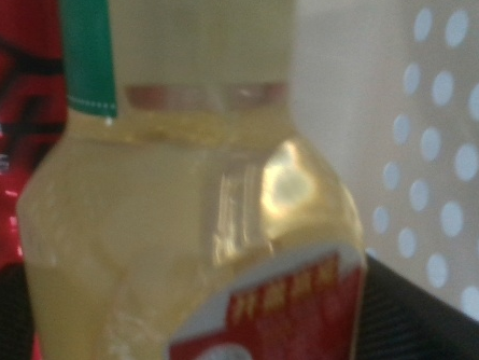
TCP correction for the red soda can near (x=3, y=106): left by 70 mm, up by 26 mm
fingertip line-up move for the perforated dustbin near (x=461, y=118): right by 108 mm, up by 23 mm
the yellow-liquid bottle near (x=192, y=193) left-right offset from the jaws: right by 3 mm
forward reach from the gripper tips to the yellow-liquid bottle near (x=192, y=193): 43 mm
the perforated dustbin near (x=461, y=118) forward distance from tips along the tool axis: 82 mm
